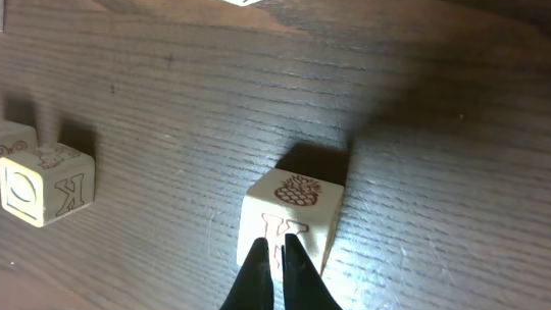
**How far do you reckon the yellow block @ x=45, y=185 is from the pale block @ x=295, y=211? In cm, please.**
12.4 cm or so.

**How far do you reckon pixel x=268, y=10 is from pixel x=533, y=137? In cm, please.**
10.0 cm or so.

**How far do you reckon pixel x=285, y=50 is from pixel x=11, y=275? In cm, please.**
25.6 cm or so.

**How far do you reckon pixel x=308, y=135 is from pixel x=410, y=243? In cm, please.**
5.7 cm or so.

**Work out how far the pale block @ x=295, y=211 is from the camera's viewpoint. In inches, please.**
It's 4.0 in away.

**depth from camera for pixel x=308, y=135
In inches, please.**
It's 5.2 in away.

